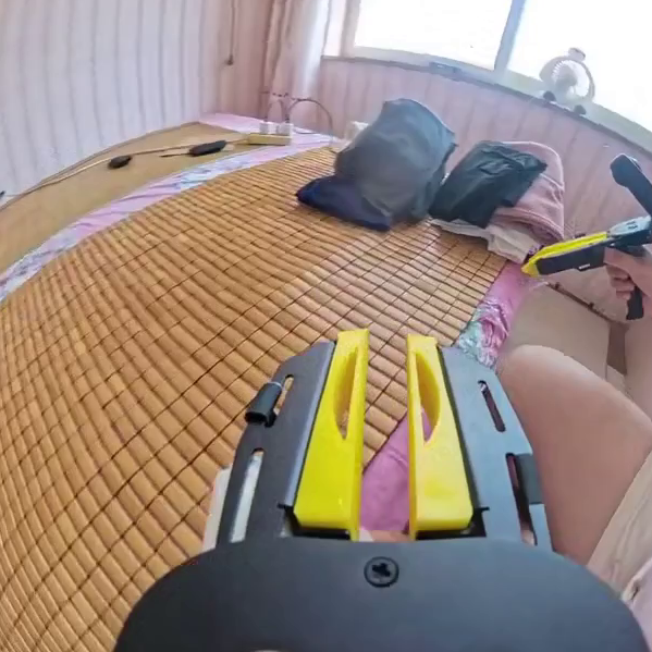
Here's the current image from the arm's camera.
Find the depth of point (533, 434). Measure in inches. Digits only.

11.7

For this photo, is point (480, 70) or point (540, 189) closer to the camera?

point (540, 189)

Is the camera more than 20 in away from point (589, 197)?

yes

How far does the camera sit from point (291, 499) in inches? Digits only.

2.6

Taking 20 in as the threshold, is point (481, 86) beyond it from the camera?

yes

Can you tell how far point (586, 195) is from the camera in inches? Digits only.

39.8

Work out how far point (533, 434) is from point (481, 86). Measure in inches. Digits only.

62.3

